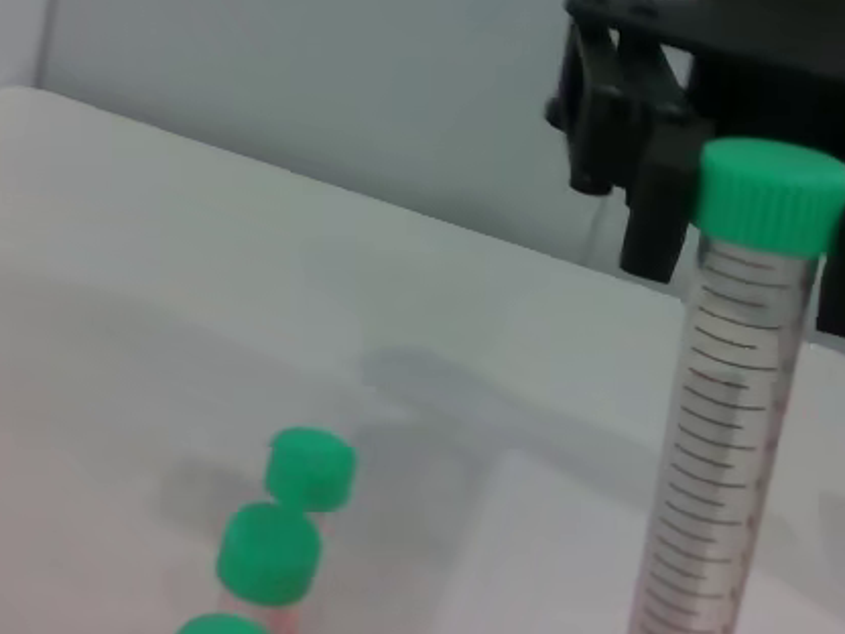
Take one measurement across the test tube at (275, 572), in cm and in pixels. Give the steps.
True span ≈ 2.1 cm
Opposite edges: (217, 556), (311, 583)
Span in the image = √((311 - 217)² + (583 - 556)²) = 98 px
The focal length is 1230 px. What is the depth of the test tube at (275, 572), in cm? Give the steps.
Distance from the camera = focal length · true span / span in the image = 1230 · 2.1 / 98 = 26.4 cm
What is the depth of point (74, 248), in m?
0.605
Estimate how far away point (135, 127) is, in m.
0.786
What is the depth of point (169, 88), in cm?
82.5
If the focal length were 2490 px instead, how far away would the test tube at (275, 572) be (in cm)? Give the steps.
Distance from the camera = focal length · true span / span in the image = 2490 · 2.1 / 98 = 53.4 cm
